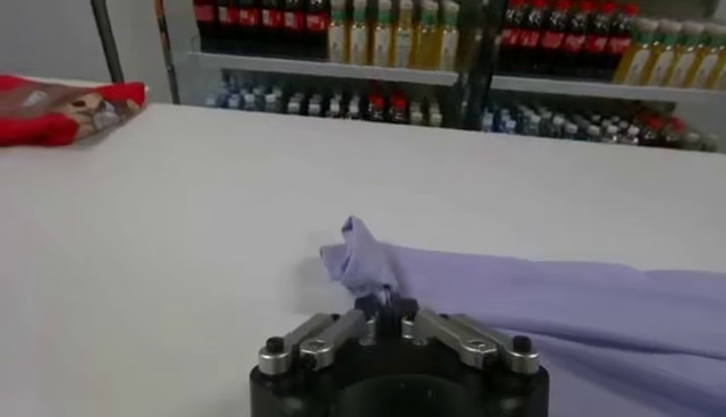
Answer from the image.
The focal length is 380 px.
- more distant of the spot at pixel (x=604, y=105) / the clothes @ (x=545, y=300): The spot at pixel (x=604, y=105)
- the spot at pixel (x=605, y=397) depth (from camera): 202mm
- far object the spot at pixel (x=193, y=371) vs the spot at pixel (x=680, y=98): The spot at pixel (x=680, y=98)
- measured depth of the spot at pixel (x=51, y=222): 290mm
